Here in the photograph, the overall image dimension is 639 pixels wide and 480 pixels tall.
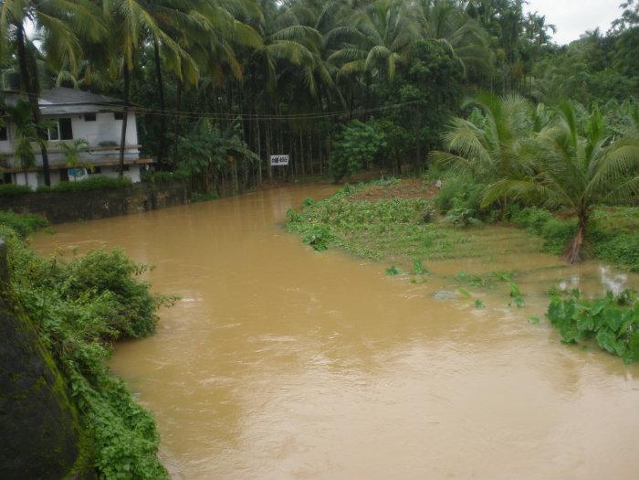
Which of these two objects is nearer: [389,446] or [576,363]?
[389,446]

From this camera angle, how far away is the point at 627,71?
113ft

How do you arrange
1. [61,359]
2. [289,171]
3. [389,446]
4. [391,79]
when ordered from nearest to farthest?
[61,359], [389,446], [391,79], [289,171]

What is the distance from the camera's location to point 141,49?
27.9m

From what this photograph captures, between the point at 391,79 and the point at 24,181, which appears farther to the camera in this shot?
the point at 391,79

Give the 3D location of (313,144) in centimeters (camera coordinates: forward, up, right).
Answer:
(4294, 658, -41)

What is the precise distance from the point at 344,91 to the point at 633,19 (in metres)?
16.7

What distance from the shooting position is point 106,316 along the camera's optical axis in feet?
28.0

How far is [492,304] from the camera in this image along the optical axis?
34.2 feet

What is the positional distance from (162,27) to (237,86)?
9.68m

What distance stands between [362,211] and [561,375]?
43.7 feet

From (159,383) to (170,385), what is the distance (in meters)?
0.16

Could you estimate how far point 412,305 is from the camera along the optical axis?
1056 centimetres

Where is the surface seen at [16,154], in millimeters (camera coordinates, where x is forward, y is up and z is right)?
(22391, 3068, -10934)

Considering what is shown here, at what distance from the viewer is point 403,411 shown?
6723mm

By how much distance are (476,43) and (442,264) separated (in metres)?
23.1

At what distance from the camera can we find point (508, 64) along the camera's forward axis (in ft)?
131

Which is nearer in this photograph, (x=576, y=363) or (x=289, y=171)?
(x=576, y=363)

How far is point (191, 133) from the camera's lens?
101ft

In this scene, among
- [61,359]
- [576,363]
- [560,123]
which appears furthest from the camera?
[560,123]

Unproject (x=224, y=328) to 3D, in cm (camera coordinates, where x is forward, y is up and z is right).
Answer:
(977, -140, -150)

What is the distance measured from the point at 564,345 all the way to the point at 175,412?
514 centimetres

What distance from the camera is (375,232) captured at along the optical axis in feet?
58.3
